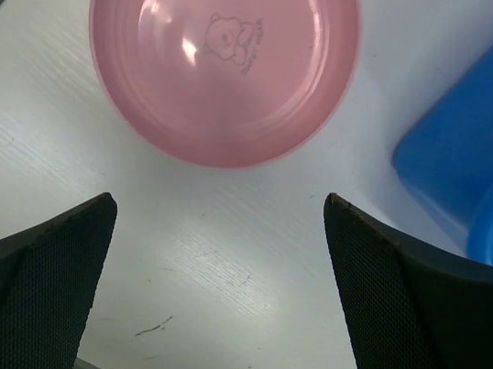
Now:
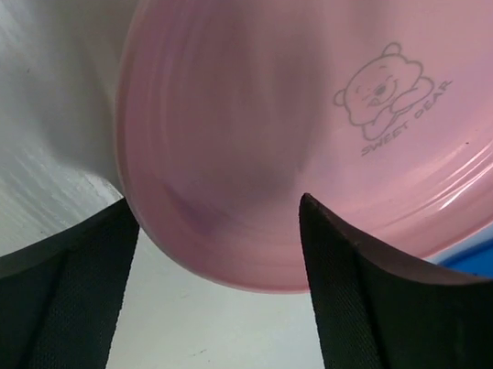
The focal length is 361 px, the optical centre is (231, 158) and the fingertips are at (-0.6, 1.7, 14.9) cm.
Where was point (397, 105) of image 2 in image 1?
[241, 41]
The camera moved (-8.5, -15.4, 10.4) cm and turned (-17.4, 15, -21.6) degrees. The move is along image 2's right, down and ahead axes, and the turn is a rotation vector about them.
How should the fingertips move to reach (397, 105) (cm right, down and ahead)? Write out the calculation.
In image 1: (241, 41)
Lens distortion: small
With the camera's turn undone = (241, 41) rotated by (17.4, -15, 21.6) degrees = (214, -103)
Parallax in y = -103 - 105 = -208 px
Pixels from centre = -103 - 158 = -261 px
Depth = (focal length * move down - pixels from centre * move ahead) / parallax = (361 * (-15.4) - (-261) * 10.4) / (-208) = (-5559.4 - (-2714.4)) / (-208) = -2845 / (-208) = 13.7 cm
Right of the camera = (x - centre x) * depth / focal length = (397 - 231) * 13.7 / 361 = 6.3 cm
Down from the camera = (y - centre y) * depth / focal length = (105 - 158) * 13.7 / 361 = -2.0 cm
From the fingertips = (right, down, depth) - fingertips = (6.3, -2.0, 13.7) - (-0.6, 1.7, 14.9) = (6.9, -3.7, -1.2) cm
Between the fingers? no
